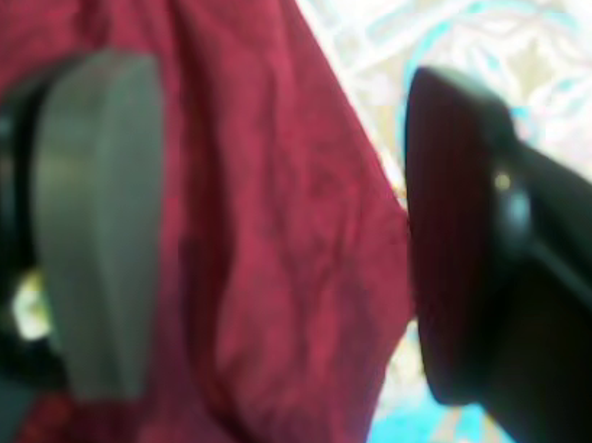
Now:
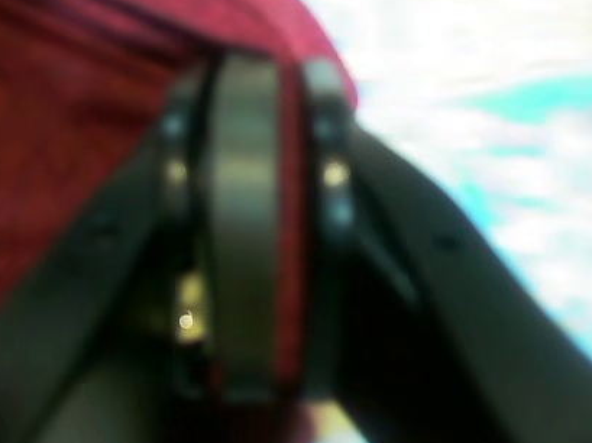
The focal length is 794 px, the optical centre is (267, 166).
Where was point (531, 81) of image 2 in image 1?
out of view
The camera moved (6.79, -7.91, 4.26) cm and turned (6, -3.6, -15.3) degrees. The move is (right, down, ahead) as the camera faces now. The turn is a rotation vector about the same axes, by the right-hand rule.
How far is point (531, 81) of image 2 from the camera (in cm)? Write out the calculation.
Match in image 1: out of view, so can't triangulate
Depth by eye: about 24.8 cm
